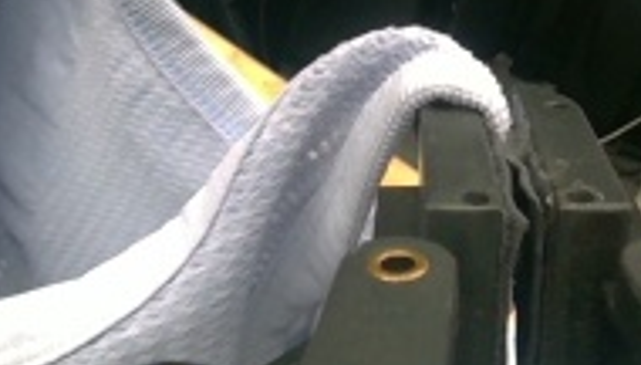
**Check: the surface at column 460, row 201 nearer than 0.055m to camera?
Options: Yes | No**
No

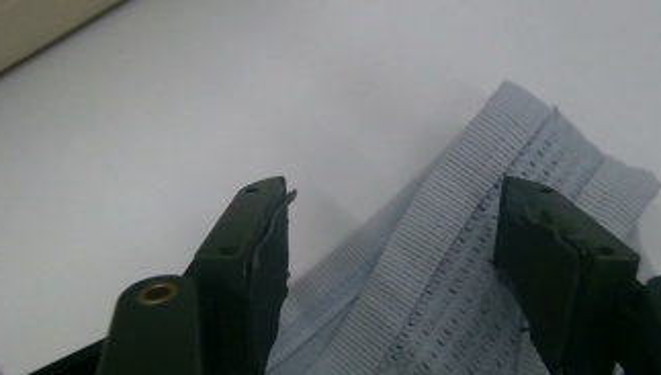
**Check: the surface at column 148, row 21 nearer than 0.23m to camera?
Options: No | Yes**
Yes

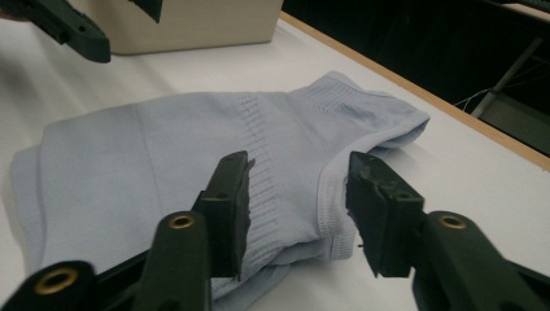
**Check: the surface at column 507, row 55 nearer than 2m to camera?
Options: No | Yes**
Yes

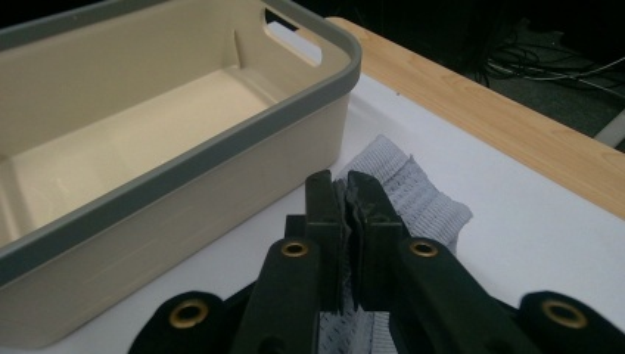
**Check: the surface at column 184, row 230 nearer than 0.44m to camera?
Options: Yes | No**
Yes

